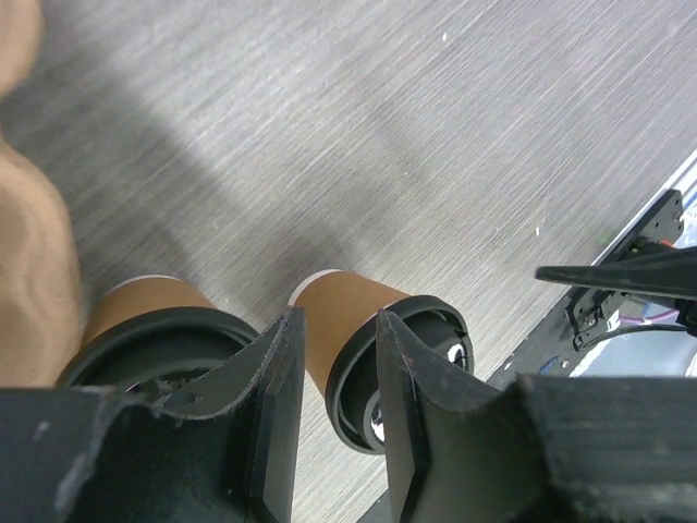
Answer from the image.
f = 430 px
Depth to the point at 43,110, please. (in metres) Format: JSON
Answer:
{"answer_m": 0.189}
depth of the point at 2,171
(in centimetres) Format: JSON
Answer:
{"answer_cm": 13.3}
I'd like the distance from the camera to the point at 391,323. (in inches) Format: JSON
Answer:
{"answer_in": 4.9}
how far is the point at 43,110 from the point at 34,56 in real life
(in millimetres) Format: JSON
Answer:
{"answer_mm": 22}
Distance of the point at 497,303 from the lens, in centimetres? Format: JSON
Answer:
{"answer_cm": 39.0}
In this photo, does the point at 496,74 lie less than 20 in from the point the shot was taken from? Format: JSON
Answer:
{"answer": true}
